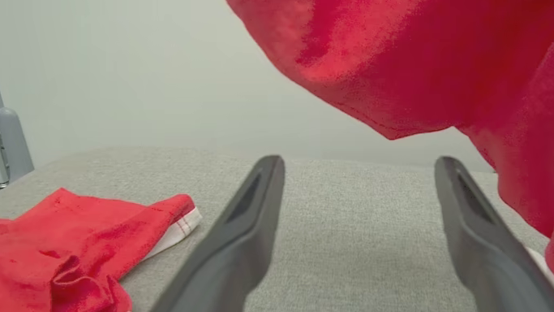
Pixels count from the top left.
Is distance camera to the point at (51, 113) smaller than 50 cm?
no
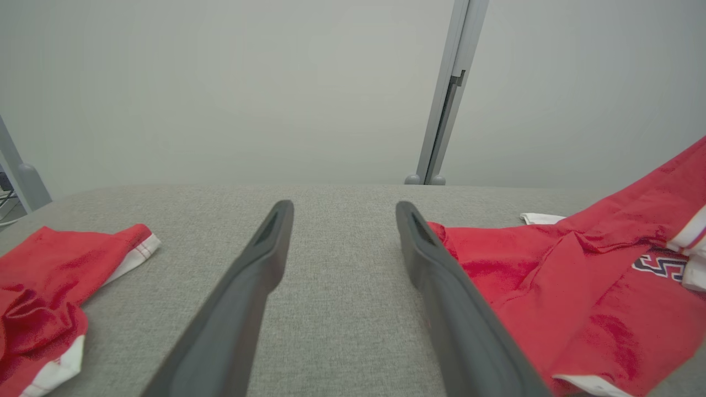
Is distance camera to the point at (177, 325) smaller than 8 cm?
no
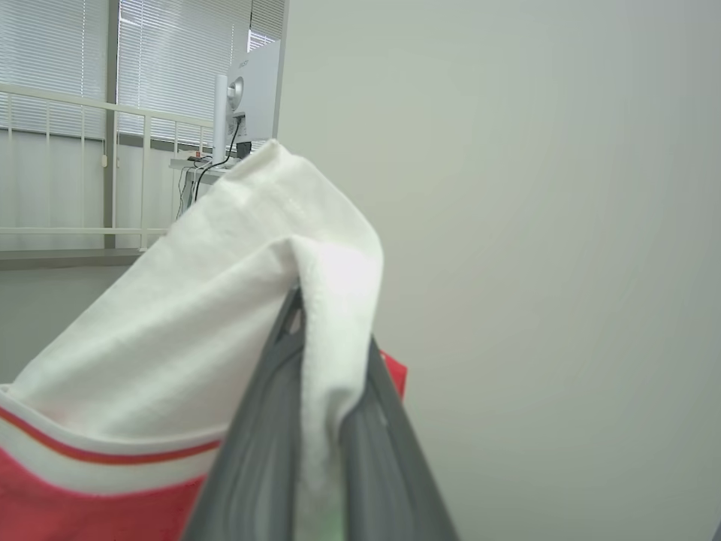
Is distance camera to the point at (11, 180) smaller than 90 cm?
no
